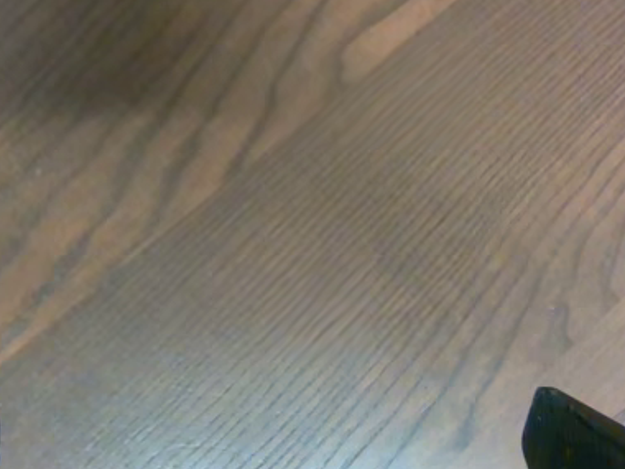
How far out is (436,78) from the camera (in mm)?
289

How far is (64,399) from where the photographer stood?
24.0 centimetres

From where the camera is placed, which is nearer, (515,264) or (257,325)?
(257,325)

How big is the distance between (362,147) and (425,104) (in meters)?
0.042

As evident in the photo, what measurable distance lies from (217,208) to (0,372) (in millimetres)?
128

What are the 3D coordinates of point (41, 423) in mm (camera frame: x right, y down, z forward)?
(-126, 88, 237)

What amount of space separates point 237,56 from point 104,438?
0.198m

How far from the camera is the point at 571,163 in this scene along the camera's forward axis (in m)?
0.301

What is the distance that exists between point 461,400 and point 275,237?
125mm

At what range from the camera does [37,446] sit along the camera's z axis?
23.6 centimetres

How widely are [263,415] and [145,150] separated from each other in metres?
0.142

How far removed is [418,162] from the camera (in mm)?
284

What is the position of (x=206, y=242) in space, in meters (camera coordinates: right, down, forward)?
(-0.052, 0.004, 0.259)

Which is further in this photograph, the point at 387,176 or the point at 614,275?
the point at 614,275

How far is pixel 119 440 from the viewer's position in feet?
0.799

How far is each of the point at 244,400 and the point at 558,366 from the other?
0.540ft

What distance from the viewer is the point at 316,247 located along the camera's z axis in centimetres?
26.9

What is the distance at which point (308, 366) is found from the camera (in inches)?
10.40

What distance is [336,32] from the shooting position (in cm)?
28.0

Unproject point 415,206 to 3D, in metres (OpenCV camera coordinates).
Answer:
(0.052, -0.014, 0.281)
